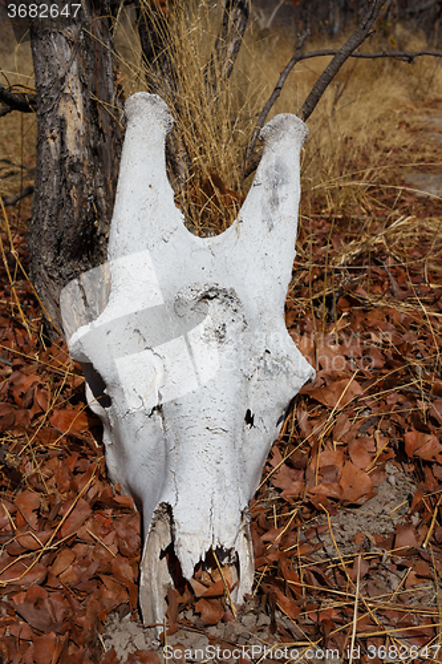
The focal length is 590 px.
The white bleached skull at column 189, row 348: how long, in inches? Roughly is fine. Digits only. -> 25
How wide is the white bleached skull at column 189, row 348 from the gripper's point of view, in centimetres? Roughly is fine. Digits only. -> 29
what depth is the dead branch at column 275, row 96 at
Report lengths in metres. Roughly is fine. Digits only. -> 1.22
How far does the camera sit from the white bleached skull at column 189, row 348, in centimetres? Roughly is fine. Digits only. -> 71
